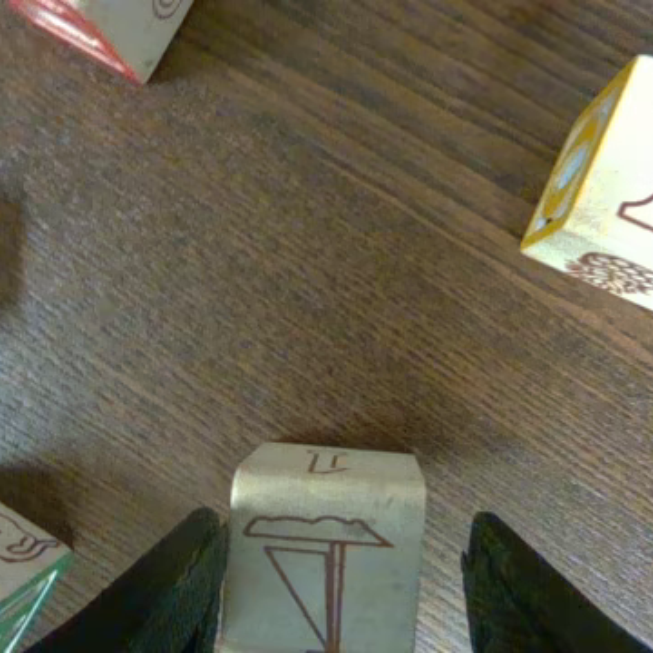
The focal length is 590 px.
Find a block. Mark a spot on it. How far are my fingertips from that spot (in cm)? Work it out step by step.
Where the fingertips would meet: at (340, 540), depth ≈ 9.5 cm
Block: at (329, 501), depth ≈ 9.2 cm
Forward = object depth − fingertip depth = 9.2 − 9.5 = -0.3 cm
Right of the fingertips ≈ -0.2 cm
Down from the fingertips ≈ -0.7 cm
Total distance = √(forward² + right² + down²) = √((-0.3)² + (-0.2)² + (-0.7)²) = 0.8 cm
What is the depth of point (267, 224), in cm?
12.7
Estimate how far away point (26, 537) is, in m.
0.116
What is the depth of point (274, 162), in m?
0.127
